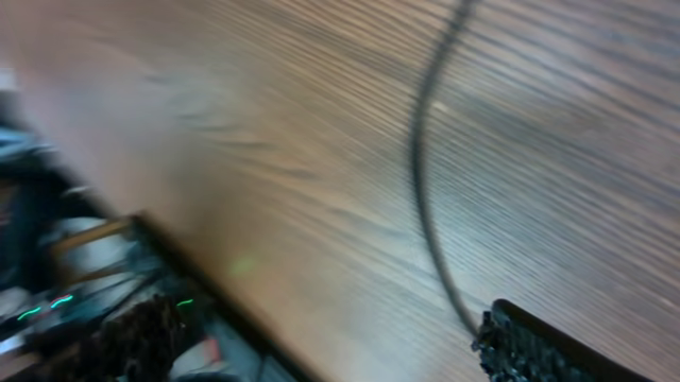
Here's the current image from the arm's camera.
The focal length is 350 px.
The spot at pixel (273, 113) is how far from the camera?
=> Estimated at 24.9 centimetres.
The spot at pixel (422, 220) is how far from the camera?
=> Estimated at 20.5 centimetres.
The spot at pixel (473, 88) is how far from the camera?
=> Estimated at 16.4 centimetres.
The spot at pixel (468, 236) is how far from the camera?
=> Estimated at 19.2 centimetres.
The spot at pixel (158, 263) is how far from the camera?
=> Estimated at 40.7 centimetres.
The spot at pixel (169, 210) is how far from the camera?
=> Estimated at 40.8 centimetres.
